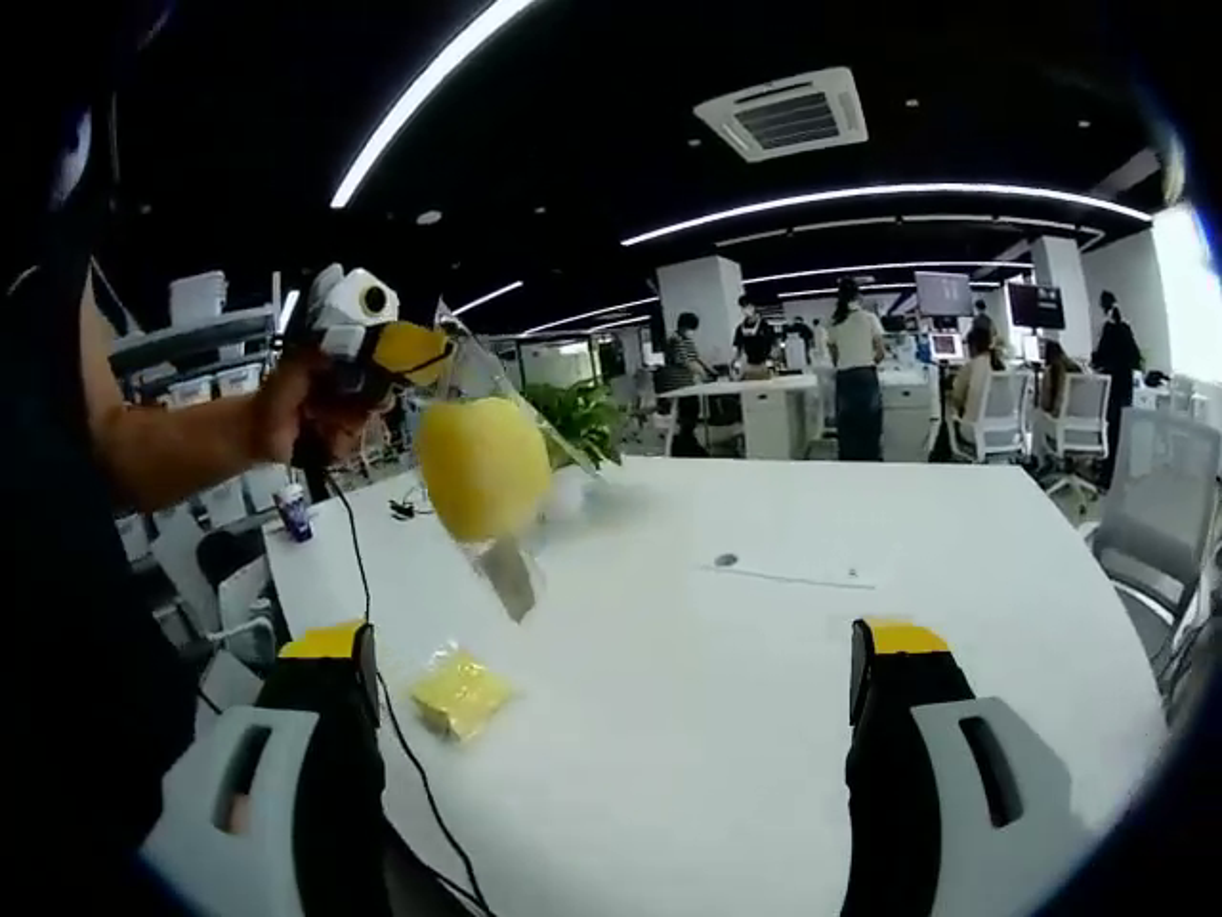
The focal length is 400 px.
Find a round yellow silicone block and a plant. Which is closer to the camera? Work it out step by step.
Round yellow silicone block: at (485, 467), depth ≈ 17.2 cm
Plant: at (583, 411), depth ≈ 87.5 cm
Depths: 17.2 < 87.5
Answer: round yellow silicone block
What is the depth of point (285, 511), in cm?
95.4
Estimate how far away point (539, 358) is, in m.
5.586
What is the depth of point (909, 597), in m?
0.407
